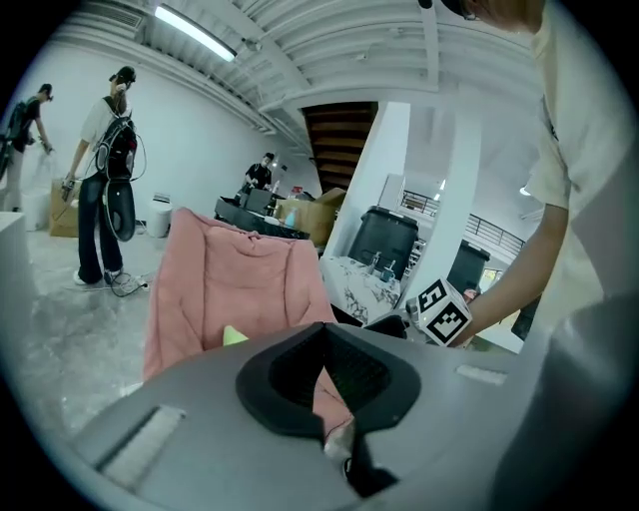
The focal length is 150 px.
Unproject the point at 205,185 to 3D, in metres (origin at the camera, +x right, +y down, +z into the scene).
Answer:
(-2.237, -1.260, 2.324)

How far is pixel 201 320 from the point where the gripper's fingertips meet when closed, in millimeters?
515

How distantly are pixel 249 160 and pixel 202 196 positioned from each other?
128.4 centimetres

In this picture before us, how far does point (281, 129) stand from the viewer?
2595mm

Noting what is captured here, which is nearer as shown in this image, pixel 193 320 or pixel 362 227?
pixel 193 320

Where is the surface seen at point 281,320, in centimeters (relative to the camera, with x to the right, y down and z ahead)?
(-17.9, 30.7, 61.1)

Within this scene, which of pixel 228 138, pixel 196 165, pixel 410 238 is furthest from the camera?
pixel 228 138

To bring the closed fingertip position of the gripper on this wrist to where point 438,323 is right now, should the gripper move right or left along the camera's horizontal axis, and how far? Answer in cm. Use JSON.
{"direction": "right", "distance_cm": 16.0}

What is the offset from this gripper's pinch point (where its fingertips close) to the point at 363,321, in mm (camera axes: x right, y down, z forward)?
(203, 306, 594)

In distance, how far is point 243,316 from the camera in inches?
20.32

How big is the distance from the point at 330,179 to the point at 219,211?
2.366 m

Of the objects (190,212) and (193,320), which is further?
(190,212)

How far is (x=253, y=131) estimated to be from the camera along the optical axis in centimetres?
261.6

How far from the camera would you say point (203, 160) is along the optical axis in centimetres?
209.2

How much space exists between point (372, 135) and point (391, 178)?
42.09 inches

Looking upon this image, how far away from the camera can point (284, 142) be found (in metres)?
3.289

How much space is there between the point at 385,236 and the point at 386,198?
1.293 metres

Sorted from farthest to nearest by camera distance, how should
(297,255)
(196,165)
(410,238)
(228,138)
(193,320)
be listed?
(228,138) > (196,165) > (410,238) > (297,255) > (193,320)

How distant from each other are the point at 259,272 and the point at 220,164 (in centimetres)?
308.5

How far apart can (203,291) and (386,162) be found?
8.089 ft

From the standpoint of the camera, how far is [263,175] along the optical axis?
2.422 metres

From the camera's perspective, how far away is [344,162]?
250.4 cm

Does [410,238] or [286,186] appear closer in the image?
[410,238]

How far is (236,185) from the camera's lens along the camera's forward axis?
286.3cm

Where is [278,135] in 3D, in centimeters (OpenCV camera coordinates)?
(-103.0, -271.4, 294.7)

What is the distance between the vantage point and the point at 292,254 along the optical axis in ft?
2.389

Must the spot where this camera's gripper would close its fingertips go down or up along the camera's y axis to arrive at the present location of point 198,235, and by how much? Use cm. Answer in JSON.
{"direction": "up", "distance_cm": 10.8}
